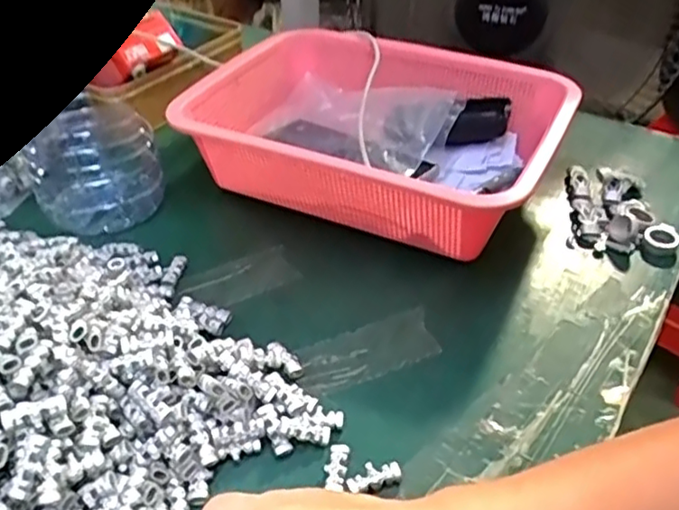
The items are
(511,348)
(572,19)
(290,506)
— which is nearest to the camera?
(290,506)

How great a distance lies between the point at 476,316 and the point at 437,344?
0.128 ft

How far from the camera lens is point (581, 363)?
1.372ft

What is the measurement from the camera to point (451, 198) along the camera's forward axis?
42.6 centimetres

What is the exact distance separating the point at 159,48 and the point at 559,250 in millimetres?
401

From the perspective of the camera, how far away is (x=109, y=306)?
1.360ft

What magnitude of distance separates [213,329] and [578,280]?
0.267m

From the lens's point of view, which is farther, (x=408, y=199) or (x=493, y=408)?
(x=408, y=199)

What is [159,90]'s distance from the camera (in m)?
0.651

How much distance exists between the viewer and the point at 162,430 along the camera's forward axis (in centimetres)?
34.8

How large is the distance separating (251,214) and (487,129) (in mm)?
217

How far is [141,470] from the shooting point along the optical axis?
13.27 inches

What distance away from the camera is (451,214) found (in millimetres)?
442

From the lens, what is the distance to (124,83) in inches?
24.15

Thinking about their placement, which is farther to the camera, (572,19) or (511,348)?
(572,19)

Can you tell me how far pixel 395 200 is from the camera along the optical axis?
0.456 m

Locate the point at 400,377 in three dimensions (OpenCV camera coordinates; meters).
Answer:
(0.039, 0.078, 0.413)

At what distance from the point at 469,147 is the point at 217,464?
0.343 m

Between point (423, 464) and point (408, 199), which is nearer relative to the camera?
point (423, 464)

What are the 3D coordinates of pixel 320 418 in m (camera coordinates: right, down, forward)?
(-0.011, 0.096, 0.381)

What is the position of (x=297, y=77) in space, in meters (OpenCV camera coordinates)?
(-0.042, -0.177, 0.645)

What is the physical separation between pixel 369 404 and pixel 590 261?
0.217 metres

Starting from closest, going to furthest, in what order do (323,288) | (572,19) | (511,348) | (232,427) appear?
(232,427) → (511,348) → (323,288) → (572,19)
